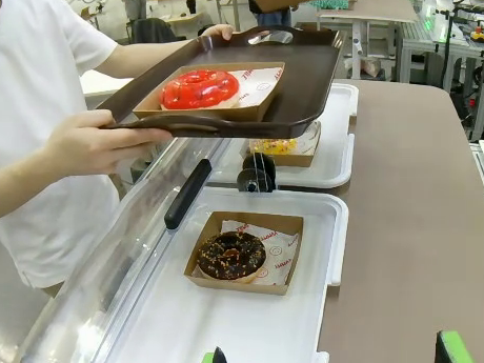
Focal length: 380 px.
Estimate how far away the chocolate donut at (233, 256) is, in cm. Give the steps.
Real size ≈ 9.4 cm
Opposite edges: (198, 253), (265, 259)
Apparent size = √((265 − 198)² + (259 − 253)²) = 67 px
Distance from the camera = focal length × real size ÷ apparent size = 380 × 9.4 ÷ 67 = 53.3 cm
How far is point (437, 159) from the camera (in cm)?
71.9
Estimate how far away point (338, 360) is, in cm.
42.6
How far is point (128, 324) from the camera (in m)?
0.462
